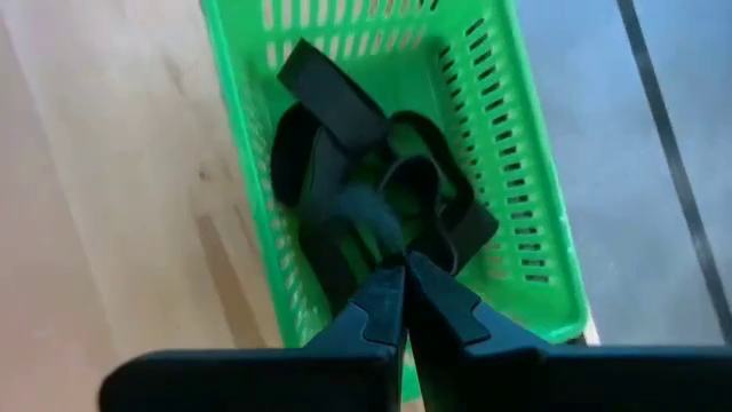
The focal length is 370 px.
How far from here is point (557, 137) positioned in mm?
1246

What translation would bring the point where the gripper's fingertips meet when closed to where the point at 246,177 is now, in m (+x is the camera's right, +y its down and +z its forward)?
(-0.050, -0.028, 0.006)

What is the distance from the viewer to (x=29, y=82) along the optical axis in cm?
15.0

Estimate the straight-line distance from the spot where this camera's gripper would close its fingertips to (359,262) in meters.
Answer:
0.029

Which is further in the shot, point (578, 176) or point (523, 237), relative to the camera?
point (578, 176)

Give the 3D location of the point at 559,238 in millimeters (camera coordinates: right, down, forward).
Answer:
(74, 13, 147)

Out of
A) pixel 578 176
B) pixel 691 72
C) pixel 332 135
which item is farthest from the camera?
pixel 691 72

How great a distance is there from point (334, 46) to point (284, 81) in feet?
0.111

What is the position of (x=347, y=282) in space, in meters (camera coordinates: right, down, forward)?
(-0.009, 0.027, 0.132)

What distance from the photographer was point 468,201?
0.162 meters

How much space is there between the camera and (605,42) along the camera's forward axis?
1.329m

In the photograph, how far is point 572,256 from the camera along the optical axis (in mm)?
146

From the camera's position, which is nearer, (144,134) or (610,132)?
(144,134)

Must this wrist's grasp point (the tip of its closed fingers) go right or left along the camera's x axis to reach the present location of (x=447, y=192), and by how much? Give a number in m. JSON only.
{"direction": "right", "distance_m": 0.022}

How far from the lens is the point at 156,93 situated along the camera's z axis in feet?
0.532

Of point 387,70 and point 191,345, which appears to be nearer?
point 191,345

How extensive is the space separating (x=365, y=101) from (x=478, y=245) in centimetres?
7.8

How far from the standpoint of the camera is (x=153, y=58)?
0.534ft

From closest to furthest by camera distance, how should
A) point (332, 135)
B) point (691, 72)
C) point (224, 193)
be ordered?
1. point (332, 135)
2. point (224, 193)
3. point (691, 72)

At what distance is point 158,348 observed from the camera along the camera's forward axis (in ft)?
0.513

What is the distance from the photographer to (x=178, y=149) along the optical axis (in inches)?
6.43

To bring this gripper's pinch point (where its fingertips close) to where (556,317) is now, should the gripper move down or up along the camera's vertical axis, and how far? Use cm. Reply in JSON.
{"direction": "down", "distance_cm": 2.5}

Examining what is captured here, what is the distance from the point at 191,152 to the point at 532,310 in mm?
162

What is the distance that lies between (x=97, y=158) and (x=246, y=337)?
99mm

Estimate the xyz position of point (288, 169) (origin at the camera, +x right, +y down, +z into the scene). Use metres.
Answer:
(-0.033, -0.014, 0.145)

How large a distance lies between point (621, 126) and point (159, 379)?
5.267 feet

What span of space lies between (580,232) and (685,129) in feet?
2.103
